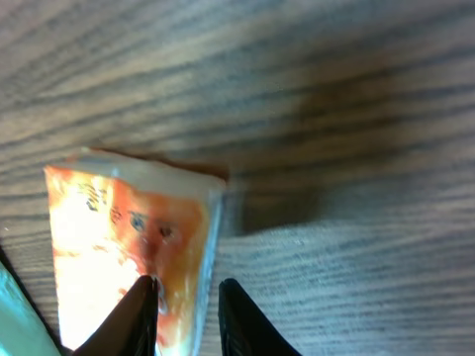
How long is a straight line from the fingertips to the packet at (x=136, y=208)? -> 30 millimeters.
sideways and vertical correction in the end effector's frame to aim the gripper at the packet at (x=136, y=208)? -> Left 16 millimeters and up 23 millimeters.
